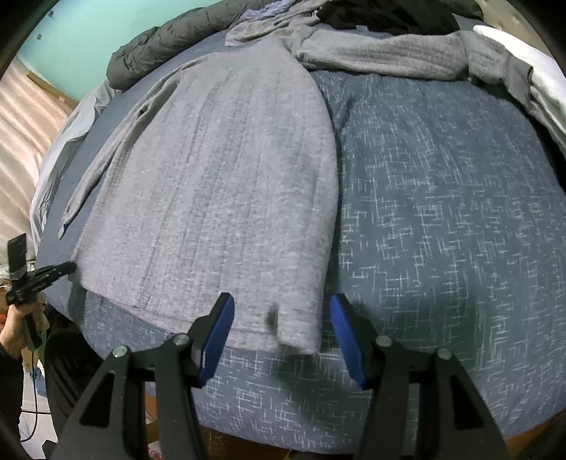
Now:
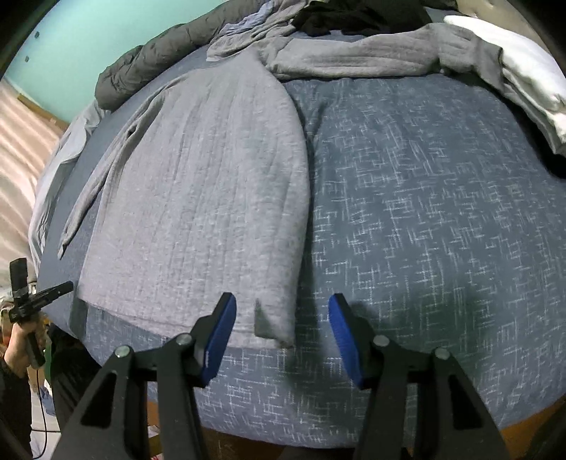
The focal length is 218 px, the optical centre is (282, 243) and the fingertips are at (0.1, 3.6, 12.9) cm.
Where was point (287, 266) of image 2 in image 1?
[317, 267]
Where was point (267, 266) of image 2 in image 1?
[297, 265]
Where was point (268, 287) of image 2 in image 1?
[298, 289]
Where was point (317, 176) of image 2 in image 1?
[345, 172]
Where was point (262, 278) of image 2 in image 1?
[290, 279]
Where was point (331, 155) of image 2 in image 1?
[360, 152]
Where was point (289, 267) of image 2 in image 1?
[319, 268]
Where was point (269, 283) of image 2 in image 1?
[299, 285]
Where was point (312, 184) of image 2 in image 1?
[340, 180]
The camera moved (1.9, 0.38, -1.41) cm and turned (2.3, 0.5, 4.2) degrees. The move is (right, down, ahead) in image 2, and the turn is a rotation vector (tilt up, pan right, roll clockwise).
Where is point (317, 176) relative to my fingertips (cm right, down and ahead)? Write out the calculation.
Same point in image 1: (345, 172)
Lens distortion: too large to triangulate
Depth: about 20.7 cm
Right of the camera: about 3.5 cm
Down from the camera: about -6.6 cm
From the fingertips = (right, down, depth) - fingertips = (3.5, -6.6, 20.7) - (0.1, 3.6, 12.9) = (3.4, -10.2, 7.8) cm
Between the fingers? no
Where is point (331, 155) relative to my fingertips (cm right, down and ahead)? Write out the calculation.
Same point in image 1: (360, 152)
Lens distortion: too large to triangulate
Depth: about 21.0 cm
Right of the camera: about 5.2 cm
Down from the camera: about -9.1 cm
From the fingertips = (right, down, depth) - fingertips = (5.2, -9.1, 21.0) - (0.1, 3.6, 12.9) = (5.1, -12.7, 8.1) cm
Between the fingers? no
